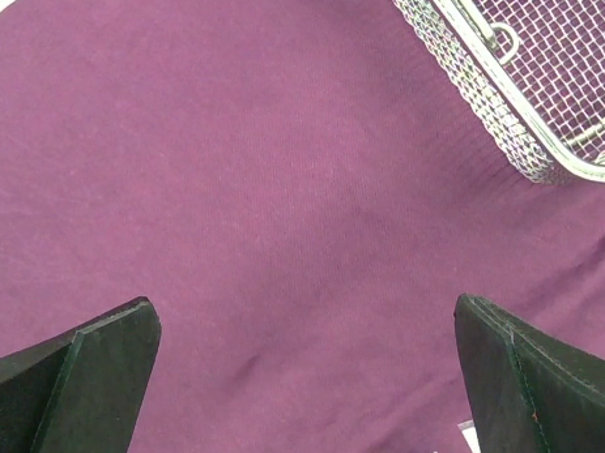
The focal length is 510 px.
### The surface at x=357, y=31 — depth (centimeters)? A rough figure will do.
27 cm

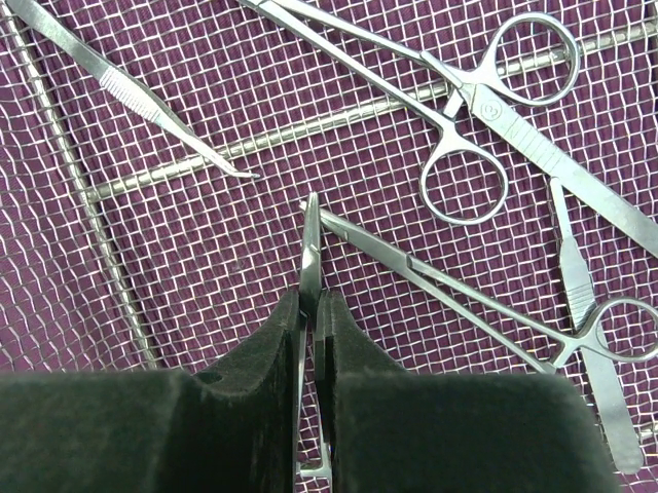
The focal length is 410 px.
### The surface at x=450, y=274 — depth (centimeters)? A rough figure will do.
15 cm

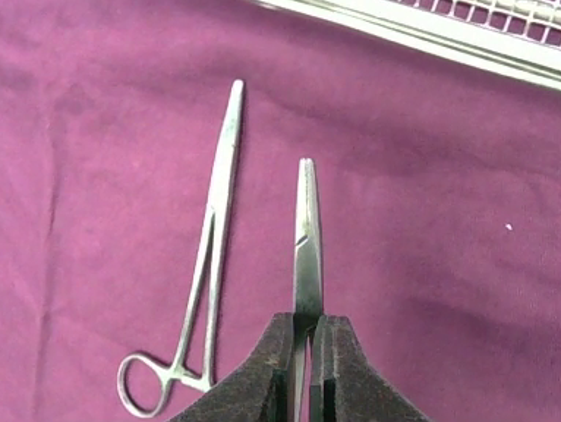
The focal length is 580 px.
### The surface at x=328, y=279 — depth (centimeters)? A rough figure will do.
19 cm

